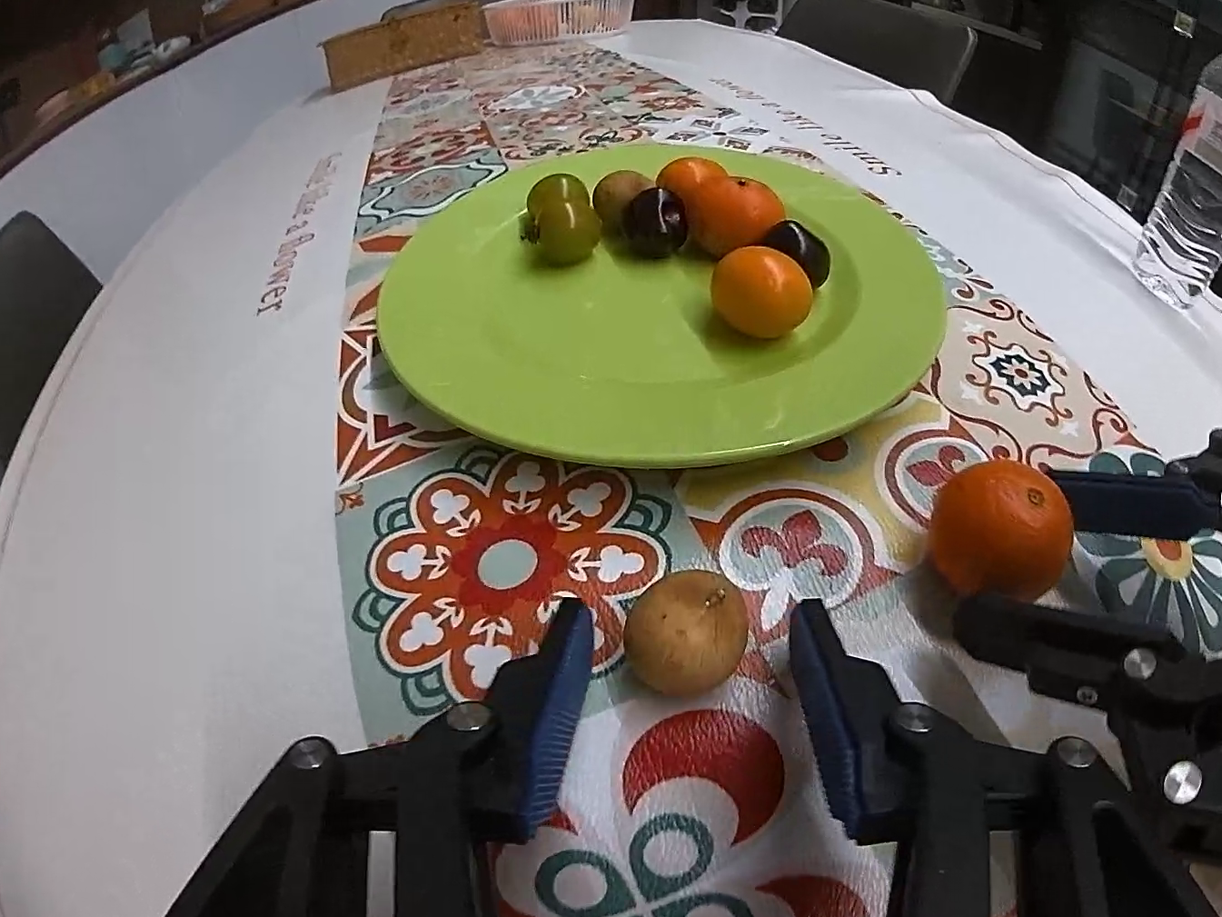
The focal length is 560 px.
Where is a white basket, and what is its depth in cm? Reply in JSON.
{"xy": [561, 14], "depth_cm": 63.1}
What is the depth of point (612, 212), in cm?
21.6
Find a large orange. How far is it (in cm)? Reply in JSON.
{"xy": [1002, 531], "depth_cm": 11.5}
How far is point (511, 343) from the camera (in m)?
0.181
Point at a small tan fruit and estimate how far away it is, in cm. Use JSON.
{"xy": [686, 631], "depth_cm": 10.6}
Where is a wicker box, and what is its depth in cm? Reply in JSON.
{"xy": [402, 44], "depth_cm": 57.6}
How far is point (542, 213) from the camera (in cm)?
20.2
